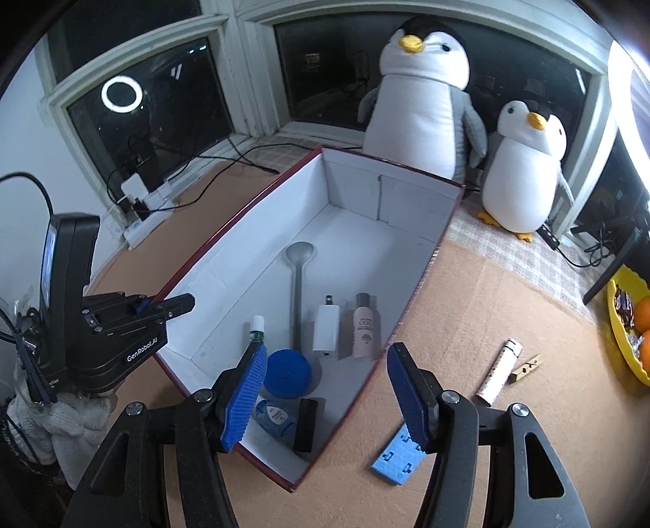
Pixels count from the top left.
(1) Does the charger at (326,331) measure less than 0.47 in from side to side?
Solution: no
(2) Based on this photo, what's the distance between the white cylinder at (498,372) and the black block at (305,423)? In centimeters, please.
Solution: about 20.3 cm
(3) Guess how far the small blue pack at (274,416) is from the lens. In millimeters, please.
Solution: about 203 mm
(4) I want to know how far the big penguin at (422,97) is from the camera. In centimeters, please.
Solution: about 24.5 cm
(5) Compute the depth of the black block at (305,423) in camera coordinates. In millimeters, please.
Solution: about 203 mm
